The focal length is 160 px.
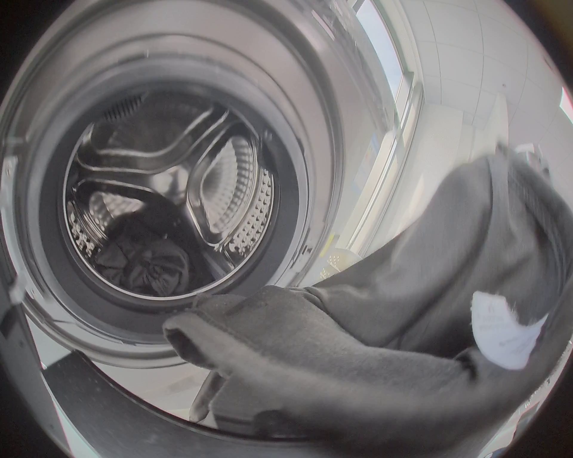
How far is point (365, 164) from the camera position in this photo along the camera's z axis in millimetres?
251

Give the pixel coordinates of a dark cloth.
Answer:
(359, 358)

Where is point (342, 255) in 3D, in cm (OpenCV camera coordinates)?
(33.0, 15.6, 87.0)

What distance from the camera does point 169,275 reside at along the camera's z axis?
0.222 m

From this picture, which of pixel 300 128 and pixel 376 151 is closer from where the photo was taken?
pixel 300 128

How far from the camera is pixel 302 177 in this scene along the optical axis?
17.6 centimetres

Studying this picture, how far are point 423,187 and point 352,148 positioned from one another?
246.2 cm

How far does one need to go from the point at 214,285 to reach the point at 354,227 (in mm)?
1964

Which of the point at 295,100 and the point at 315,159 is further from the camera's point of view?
the point at 315,159

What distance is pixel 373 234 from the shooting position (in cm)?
203.8

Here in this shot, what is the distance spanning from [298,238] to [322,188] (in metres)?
0.082

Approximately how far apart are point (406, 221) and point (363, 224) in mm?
712

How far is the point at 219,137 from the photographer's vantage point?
0.336 metres

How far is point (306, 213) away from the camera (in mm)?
215

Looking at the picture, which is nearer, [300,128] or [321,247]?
[300,128]

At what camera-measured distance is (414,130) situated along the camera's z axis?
1.607 metres

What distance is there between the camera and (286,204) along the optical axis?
0.716 ft

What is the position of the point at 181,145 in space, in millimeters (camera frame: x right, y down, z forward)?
(-234, -186, 280)
